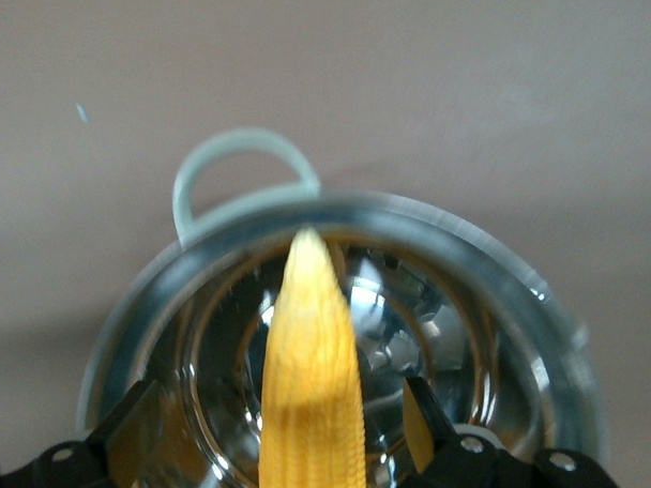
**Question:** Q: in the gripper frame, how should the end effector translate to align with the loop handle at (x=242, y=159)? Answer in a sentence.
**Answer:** The planar move that aligns the end effector with the loop handle at (x=242, y=159) is 40 mm left and 97 mm up.

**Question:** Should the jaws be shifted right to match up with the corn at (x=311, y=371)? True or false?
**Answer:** True

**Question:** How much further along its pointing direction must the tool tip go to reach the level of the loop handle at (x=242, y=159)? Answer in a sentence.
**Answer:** The loop handle at (x=242, y=159) lies ahead of the gripper tips, along the gripper axis, by 164 mm.

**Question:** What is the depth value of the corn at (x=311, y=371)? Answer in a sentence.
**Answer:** The distance between the lens and the corn at (x=311, y=371) is 177 mm.

